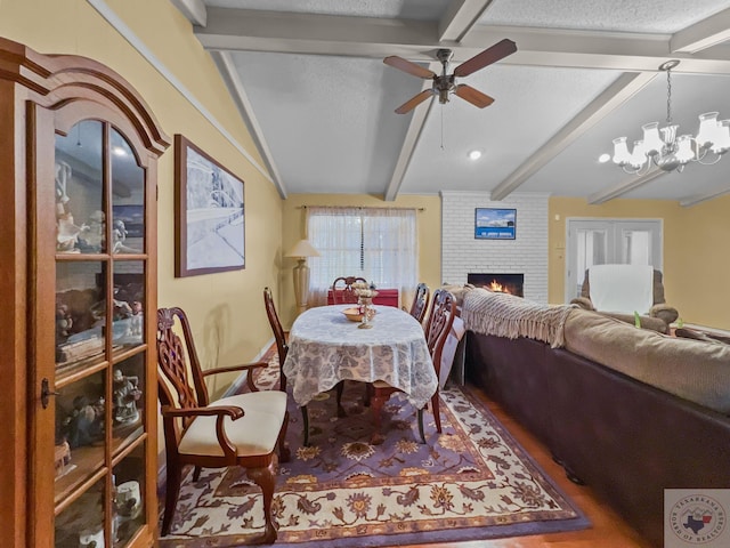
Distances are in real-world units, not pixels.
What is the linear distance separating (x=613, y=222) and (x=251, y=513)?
6931mm

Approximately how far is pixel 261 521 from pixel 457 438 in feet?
4.17

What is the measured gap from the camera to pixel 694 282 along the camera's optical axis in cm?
581

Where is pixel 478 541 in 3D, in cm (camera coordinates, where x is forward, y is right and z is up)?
(139, 48, -114)

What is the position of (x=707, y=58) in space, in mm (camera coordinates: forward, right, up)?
(2537, 2658, 1667)

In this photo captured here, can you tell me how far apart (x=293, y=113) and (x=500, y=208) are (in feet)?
12.7

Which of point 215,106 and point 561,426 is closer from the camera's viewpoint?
point 561,426

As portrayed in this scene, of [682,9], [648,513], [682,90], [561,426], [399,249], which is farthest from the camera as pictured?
[399,249]

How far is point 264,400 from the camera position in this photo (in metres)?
1.75

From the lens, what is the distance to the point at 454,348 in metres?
2.88

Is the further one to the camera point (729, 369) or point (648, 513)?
point (648, 513)

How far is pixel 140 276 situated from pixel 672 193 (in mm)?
7684

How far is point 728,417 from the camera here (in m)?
1.10

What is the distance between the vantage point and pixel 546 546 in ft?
4.49

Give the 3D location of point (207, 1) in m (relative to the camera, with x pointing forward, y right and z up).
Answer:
(2.17, -1.05, 1.80)

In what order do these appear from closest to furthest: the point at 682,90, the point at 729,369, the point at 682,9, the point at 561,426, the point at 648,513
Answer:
the point at 729,369 → the point at 648,513 → the point at 561,426 → the point at 682,9 → the point at 682,90

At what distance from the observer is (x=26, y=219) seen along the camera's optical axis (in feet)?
2.26

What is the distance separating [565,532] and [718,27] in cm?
334

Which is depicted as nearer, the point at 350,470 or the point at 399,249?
the point at 350,470

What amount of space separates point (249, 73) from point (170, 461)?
289cm

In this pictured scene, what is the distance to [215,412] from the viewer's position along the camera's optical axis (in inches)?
52.1

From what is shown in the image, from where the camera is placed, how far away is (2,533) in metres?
0.67

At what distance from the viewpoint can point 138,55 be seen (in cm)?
160
